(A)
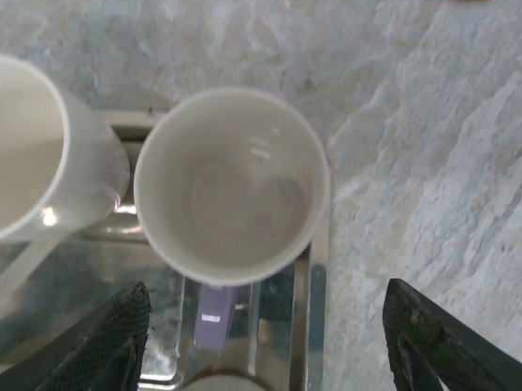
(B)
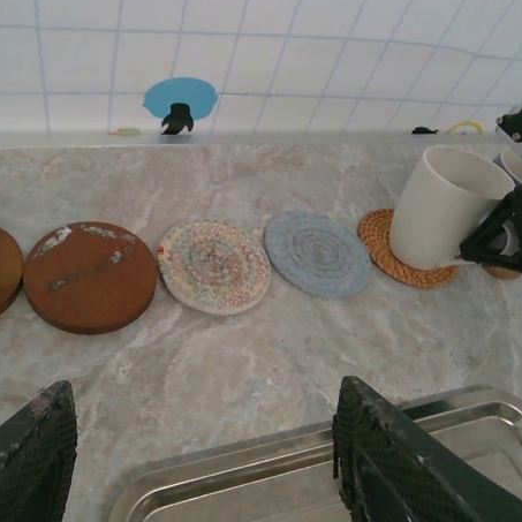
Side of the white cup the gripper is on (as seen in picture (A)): right
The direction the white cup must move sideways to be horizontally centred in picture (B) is left.
